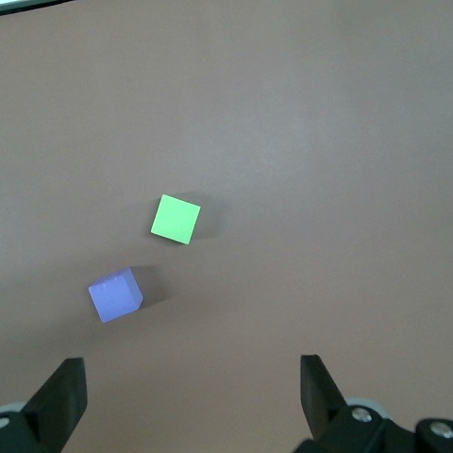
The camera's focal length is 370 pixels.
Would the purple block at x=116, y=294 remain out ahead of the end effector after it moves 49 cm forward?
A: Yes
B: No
B: No
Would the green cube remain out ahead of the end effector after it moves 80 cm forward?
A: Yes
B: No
B: No
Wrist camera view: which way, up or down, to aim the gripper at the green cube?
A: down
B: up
B: up
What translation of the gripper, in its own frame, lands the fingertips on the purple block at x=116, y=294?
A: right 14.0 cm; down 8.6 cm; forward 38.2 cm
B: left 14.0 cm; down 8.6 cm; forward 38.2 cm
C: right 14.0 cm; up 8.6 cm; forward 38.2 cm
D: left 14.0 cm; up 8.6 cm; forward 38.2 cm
B: left 14.0 cm; down 8.6 cm; forward 38.2 cm
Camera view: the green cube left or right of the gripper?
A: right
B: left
B: left
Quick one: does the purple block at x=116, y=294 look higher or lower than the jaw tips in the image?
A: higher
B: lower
A: higher
